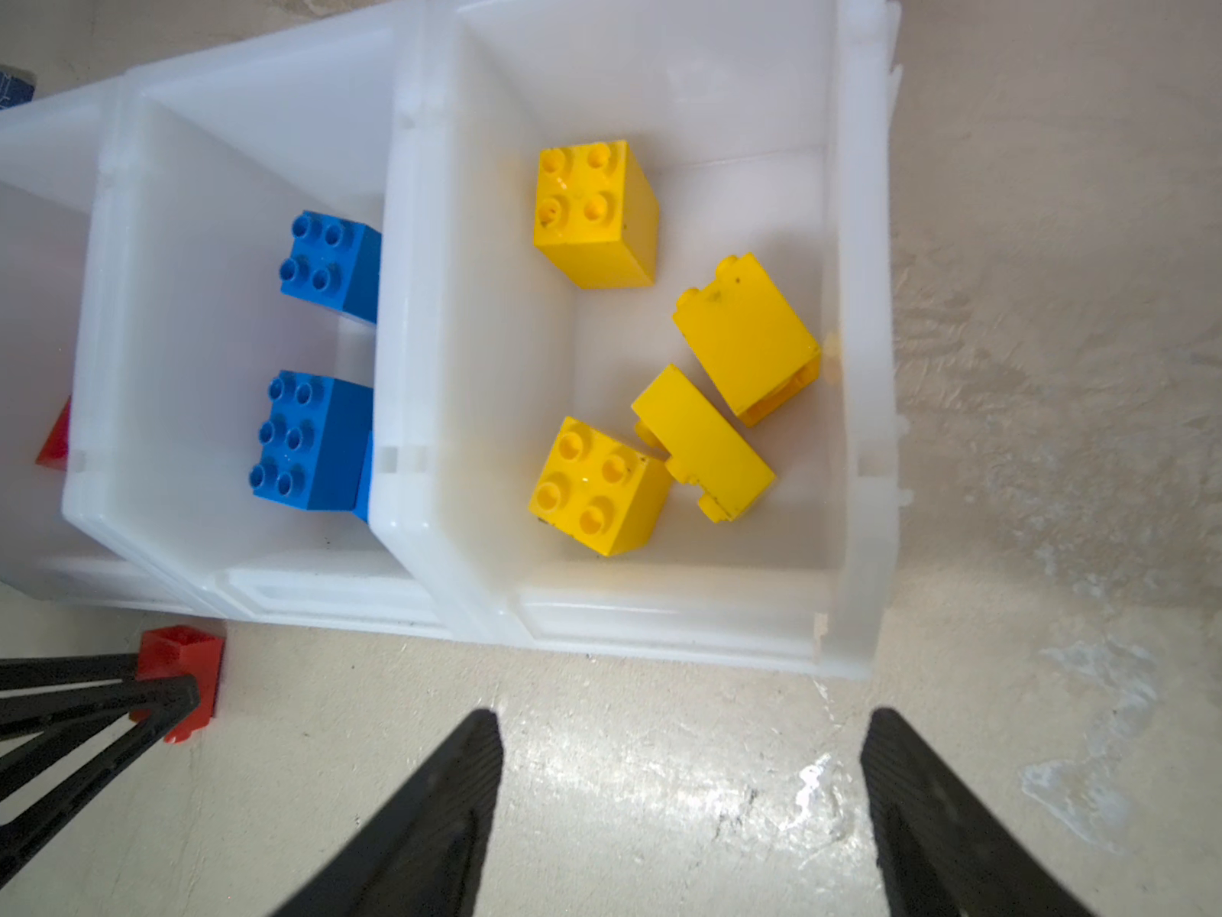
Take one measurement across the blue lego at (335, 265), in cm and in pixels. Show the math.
True size ≈ 3.1 cm
Opposite edges: (324, 306), (349, 221)
Apparent size = √((349 - 324)² + (306 - 221)²) = 89 px
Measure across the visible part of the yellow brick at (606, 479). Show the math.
True size ≈ 3.1 cm
Opposite edges: (577, 539), (623, 444)
Apparent size = √((623 - 577)² + (539 - 444)²) = 106 px
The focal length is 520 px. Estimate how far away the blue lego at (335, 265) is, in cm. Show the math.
Depth = focal length · true size / apparent size = 520 · 3.1 / 89 = 18.1 cm
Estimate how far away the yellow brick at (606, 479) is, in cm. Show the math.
Depth = focal length · true size / apparent size = 520 · 3.1 / 106 = 15.2 cm
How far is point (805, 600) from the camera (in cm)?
14.4
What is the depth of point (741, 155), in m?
0.196
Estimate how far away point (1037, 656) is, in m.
0.164
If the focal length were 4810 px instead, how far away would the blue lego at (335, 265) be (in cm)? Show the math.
Depth = focal length · true size / apparent size = 4810 · 3.1 / 89 = 167.5 cm
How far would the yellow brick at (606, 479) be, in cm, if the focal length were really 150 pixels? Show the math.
Depth = focal length · true size / apparent size = 150 · 3.1 / 106 = 4.4 cm
